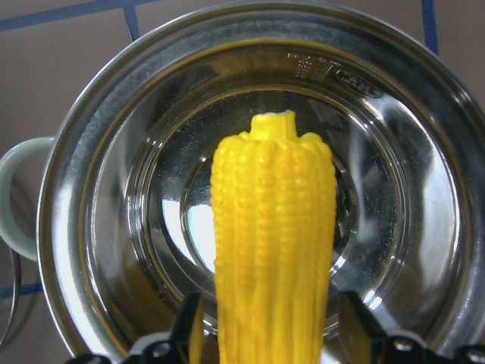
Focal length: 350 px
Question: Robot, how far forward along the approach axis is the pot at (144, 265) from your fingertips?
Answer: Approx. 0.089m.

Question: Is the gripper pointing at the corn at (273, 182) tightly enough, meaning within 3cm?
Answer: No.

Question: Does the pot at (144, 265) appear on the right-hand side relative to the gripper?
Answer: No.

